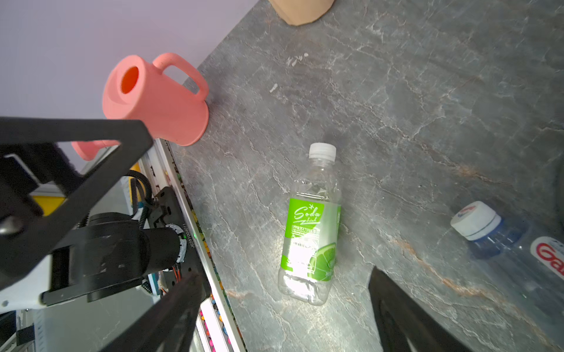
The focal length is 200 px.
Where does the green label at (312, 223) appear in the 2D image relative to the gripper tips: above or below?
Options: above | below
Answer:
above
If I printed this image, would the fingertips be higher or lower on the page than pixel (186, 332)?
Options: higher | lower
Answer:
higher
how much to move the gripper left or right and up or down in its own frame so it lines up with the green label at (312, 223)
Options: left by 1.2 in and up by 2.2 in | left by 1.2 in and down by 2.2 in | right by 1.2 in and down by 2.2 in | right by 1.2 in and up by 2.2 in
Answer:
right by 1.2 in and down by 2.2 in
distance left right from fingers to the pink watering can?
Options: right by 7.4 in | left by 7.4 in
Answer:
left by 7.4 in
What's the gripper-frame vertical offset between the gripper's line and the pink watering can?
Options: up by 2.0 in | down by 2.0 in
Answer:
up by 2.0 in
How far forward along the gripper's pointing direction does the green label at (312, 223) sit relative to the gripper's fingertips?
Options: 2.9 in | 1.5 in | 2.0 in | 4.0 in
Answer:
4.0 in
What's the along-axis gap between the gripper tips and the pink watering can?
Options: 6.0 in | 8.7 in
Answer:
8.7 in
